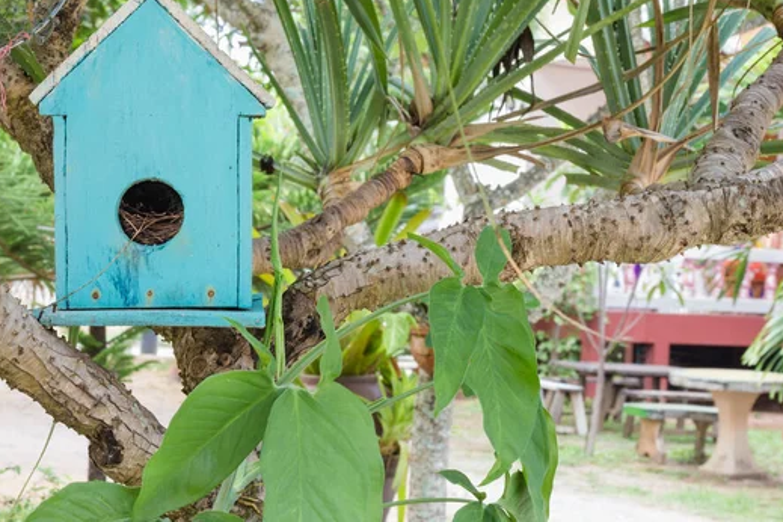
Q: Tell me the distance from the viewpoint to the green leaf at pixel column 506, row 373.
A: 97.6 centimeters.
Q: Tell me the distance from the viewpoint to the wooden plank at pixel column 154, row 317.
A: 125.7 centimeters.
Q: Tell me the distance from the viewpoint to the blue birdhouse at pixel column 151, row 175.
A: 132.3 centimeters.
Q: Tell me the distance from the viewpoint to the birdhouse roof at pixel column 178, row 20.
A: 131.6 centimeters.
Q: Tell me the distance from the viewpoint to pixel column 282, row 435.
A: 93.8 centimeters.
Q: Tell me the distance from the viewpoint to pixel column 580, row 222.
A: 134.6 centimeters.
